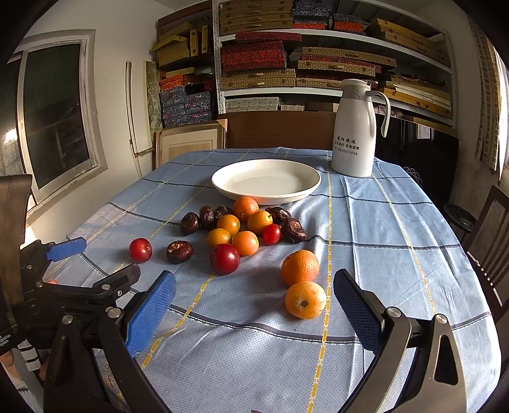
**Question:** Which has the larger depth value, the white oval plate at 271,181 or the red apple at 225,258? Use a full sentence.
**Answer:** Of the white oval plate at 271,181 and the red apple at 225,258, the more distant from the viewpoint is the white oval plate.

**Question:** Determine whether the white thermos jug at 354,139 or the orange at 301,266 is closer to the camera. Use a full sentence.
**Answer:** Of the white thermos jug at 354,139 and the orange at 301,266, the shallower in depth is the orange.

